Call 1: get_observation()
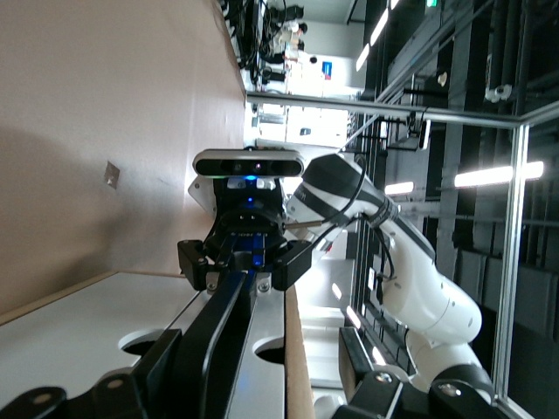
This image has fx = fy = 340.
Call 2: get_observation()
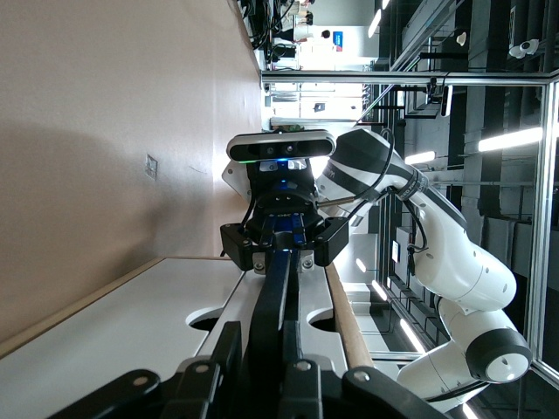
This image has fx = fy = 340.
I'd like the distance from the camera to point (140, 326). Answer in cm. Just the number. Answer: 22.5
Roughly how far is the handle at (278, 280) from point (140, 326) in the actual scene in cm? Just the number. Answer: 10.9
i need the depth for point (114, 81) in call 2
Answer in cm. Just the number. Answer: 30.5
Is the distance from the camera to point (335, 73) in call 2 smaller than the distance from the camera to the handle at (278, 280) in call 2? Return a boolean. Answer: false
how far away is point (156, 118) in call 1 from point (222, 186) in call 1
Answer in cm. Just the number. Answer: 17.8
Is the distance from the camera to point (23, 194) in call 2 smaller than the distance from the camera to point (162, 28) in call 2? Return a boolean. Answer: true
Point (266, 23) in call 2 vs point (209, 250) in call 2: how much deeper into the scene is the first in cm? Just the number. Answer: 48.9
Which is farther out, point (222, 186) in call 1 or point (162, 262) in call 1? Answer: point (162, 262) in call 1
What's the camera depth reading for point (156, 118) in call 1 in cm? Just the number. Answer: 47.8
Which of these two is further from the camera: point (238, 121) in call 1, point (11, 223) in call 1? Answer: point (238, 121) in call 1
